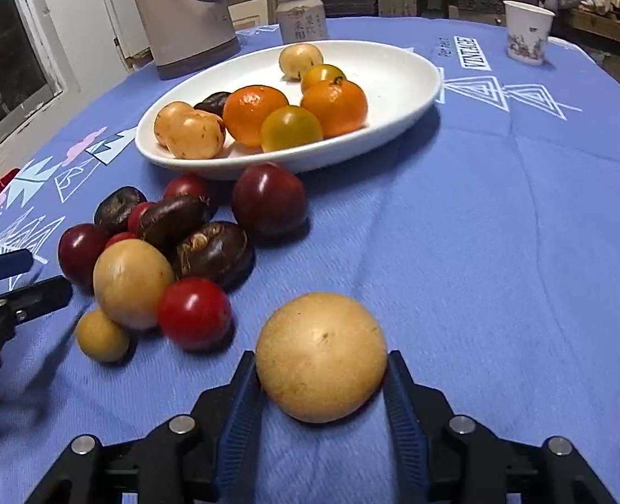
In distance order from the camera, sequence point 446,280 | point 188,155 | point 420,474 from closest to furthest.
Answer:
point 420,474 → point 446,280 → point 188,155

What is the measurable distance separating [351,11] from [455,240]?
142.9 cm

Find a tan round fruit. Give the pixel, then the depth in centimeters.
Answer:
(321, 355), 9.9 centimeters

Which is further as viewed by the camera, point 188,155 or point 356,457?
point 188,155

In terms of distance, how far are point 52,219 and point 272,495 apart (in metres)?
0.315

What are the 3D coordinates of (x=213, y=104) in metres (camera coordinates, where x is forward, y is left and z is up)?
(0.264, 0.083, 0.127)

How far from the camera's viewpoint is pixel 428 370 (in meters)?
0.120

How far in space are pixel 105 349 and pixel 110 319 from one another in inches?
0.59

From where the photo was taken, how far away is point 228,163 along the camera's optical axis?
178mm

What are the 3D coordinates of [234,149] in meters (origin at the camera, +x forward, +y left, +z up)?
(0.243, 0.057, 0.077)

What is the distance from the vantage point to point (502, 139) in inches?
8.53

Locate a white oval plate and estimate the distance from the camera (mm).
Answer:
(409, 73), 268 mm

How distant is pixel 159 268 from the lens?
0.458 ft

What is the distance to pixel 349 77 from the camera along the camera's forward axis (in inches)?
12.49

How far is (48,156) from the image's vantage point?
0.395 meters

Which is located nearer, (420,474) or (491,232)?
(420,474)

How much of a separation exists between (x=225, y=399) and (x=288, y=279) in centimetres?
8.2

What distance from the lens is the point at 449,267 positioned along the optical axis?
0.150m

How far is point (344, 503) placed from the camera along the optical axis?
0.091 meters
